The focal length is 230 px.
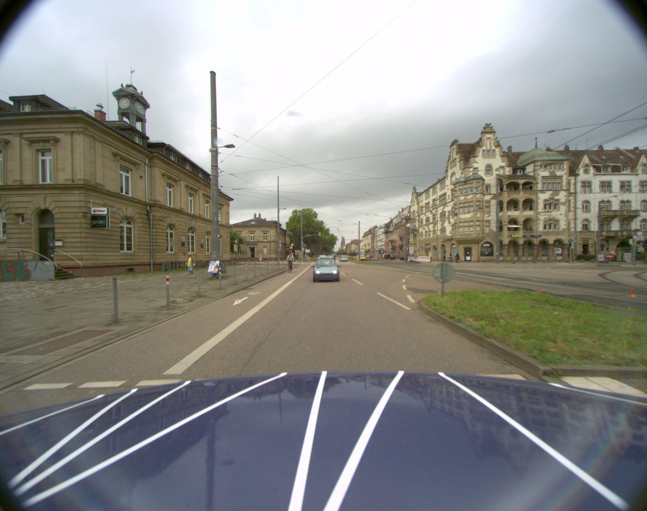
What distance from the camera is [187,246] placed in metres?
23.7

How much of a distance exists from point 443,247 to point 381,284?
45992 millimetres

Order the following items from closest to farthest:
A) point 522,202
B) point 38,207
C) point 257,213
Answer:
1. point 38,207
2. point 522,202
3. point 257,213

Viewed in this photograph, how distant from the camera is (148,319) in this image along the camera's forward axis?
6202mm

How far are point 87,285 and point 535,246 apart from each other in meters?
57.2

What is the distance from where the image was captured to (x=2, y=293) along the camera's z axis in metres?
9.69

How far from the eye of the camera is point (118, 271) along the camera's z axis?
16564mm

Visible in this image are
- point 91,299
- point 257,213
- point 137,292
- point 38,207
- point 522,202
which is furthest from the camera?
point 257,213

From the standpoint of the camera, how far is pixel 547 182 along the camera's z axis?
3971 centimetres

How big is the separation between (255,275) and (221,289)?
23.6ft

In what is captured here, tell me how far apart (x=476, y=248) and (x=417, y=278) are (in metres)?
34.9

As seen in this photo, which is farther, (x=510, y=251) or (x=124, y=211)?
(x=510, y=251)

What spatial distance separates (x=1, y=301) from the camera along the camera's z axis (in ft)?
27.7

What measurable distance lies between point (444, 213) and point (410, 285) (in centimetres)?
4579

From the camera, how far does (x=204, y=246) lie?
27.0 m

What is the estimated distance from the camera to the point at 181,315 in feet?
21.9

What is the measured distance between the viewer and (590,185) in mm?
41533

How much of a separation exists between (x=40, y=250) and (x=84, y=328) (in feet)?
52.1

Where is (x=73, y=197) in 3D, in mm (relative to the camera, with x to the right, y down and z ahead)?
(-15875, -3823, 14325)

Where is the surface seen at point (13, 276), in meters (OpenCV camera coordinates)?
(-17.56, 1.03, 12.80)

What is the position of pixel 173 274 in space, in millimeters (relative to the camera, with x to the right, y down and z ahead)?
(-12095, 1328, 18145)

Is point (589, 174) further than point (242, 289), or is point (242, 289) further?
point (589, 174)

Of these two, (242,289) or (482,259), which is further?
(482,259)
